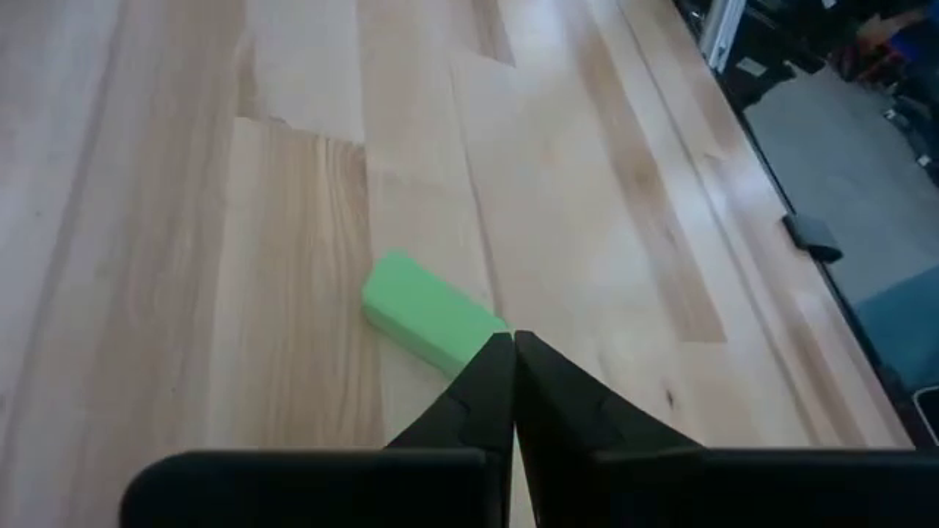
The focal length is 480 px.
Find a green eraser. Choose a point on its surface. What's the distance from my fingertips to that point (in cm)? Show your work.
Where the fingertips would meet: pixel (516, 352), depth ≈ 11.0 cm
Green eraser: pixel (418, 308), depth ≈ 14.4 cm
Ahead = object depth − fingertip depth = 14.4 − 11.0 = 3.4 cm
Right of the fingertips ≈ -2.6 cm
Down from the fingertips ≈ -0.7 cm
Distance = √(ahead² + right² + down²) = √(3.4² + (-2.6)² + (-0.7)²) = 4.3 cm
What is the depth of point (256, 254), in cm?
13.6
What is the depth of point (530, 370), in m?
0.09
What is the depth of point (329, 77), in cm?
18.2
